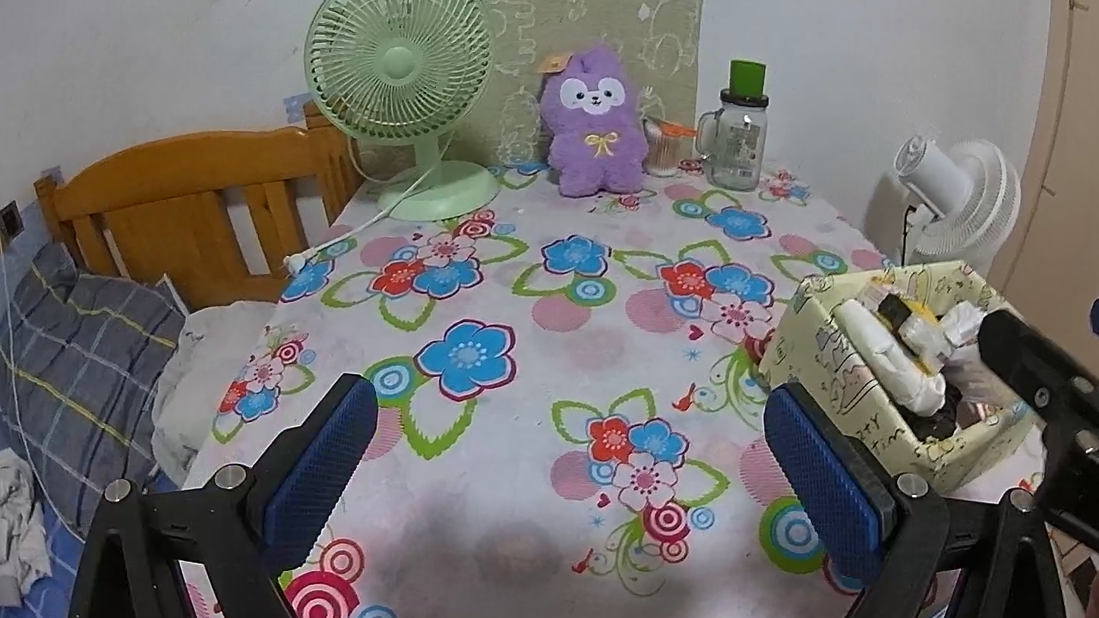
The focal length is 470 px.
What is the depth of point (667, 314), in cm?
41.9
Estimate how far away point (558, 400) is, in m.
0.335
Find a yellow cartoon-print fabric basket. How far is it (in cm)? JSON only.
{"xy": [810, 350], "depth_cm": 26.6}
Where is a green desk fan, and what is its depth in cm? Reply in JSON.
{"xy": [400, 38], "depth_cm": 43.6}
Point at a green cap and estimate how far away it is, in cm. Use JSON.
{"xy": [746, 83], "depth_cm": 59.2}
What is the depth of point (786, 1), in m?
0.654
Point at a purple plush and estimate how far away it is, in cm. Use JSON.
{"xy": [598, 148], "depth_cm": 61.7}
